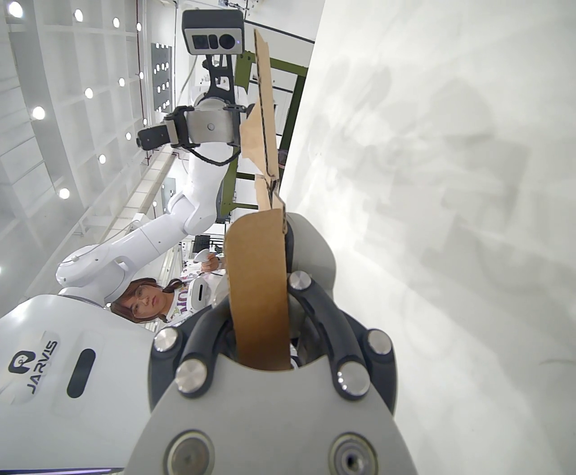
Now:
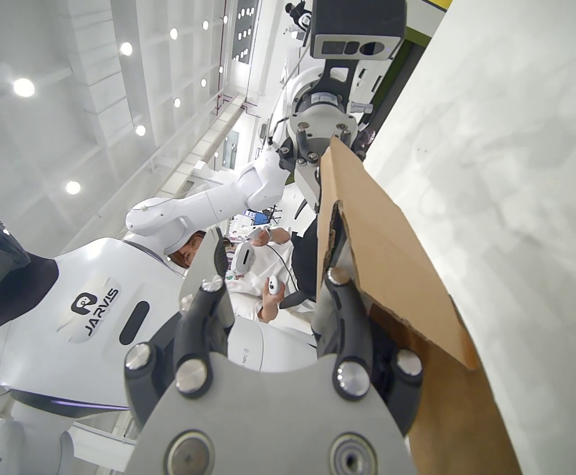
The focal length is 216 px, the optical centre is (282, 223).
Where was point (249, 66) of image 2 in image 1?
hidden
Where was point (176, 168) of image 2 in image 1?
[111, 226]
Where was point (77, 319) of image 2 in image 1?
[17, 379]
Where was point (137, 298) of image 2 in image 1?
[80, 346]
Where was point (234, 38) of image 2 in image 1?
[153, 91]
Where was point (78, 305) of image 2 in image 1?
[16, 364]
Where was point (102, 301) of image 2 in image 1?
[41, 356]
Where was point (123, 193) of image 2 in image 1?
[52, 266]
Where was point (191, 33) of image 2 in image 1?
[107, 91]
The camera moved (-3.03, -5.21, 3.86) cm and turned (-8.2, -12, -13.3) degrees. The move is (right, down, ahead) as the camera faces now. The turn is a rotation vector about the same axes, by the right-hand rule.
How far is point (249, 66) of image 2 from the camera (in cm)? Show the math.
Same point in image 1: hidden, so can't triangulate
Estimated depth ≈ 599.6 cm
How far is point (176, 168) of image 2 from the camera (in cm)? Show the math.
Same point in image 1: (111, 226)
Lens distortion: too large to triangulate
Estimated depth ≈ 578.5 cm
